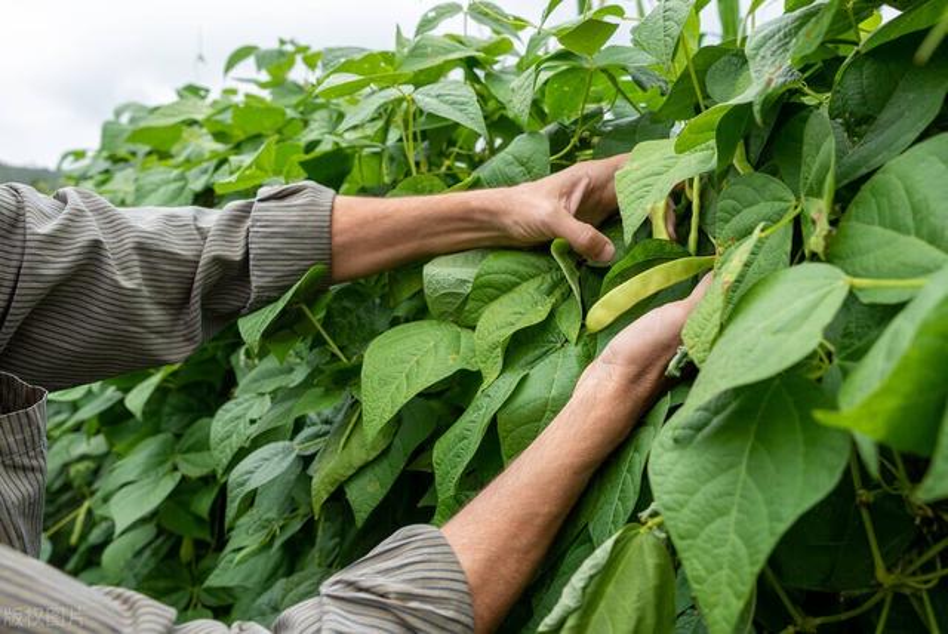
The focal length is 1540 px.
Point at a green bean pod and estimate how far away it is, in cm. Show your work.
Location: (643, 288)
Opposite edges: (587, 319), (713, 255)
Span in the image = √((713 − 587)² + (319 − 255)²) = 141 px
Physical span ≈ 13.6 cm
Depth = focal length × physical span ÷ span in the image = 1540 × 13.6 ÷ 141 = 148.5 cm
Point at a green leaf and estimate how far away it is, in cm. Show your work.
Location: (772, 329)
Opposite edges: (685, 406), (839, 270)
Span in the image = √((839 − 685)² + (406 − 270)²) = 205 px
Physical span ≈ 15.2 cm
Depth = focal length × physical span ÷ span in the image = 1540 × 15.2 ÷ 205 = 114.2 cm
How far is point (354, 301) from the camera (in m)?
1.92
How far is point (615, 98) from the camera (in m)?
1.78
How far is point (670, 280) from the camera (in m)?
1.47
